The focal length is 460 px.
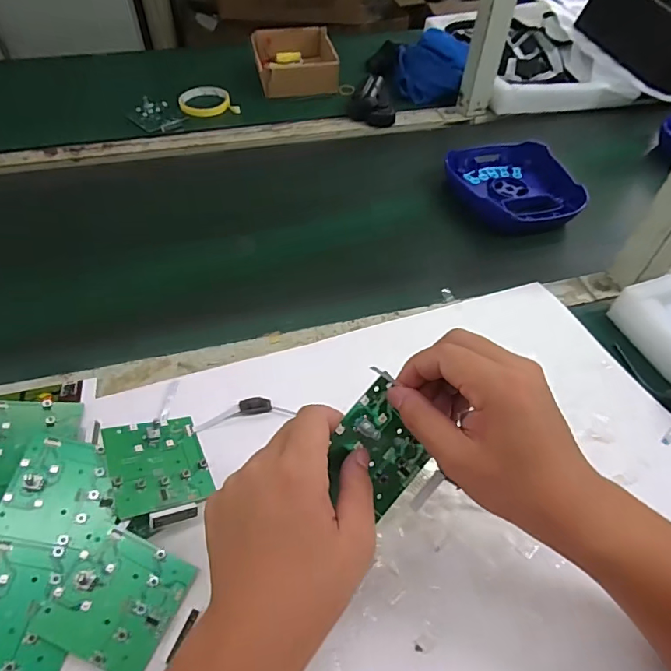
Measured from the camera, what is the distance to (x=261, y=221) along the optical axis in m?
0.889

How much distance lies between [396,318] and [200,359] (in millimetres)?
212

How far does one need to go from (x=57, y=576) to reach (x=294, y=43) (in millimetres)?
933

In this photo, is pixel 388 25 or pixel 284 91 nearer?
pixel 284 91

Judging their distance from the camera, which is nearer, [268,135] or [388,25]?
[268,135]

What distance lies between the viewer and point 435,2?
198.6 cm

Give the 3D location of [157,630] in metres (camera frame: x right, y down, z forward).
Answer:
(-0.121, 0.201, 0.316)

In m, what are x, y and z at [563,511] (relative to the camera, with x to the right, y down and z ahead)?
(0.124, 0.095, 0.251)

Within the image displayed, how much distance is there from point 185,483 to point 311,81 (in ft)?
2.373

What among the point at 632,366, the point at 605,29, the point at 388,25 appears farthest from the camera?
the point at 388,25

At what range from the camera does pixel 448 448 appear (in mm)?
275

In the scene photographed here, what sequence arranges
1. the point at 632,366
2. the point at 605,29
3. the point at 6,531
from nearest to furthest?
the point at 6,531
the point at 632,366
the point at 605,29

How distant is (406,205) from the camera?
2.844 feet

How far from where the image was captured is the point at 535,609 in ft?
1.075

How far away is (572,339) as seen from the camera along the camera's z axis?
19.07 inches

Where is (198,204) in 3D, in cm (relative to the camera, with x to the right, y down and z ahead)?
(-24.6, -23.5, 83.2)

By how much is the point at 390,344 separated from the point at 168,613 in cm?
29.3

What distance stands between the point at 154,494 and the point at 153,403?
0.322ft

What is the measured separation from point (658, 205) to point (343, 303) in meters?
0.562

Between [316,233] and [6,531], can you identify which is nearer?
[6,531]

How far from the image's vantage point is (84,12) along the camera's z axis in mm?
1622

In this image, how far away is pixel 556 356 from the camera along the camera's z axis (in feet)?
1.542

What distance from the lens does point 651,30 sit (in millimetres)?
782
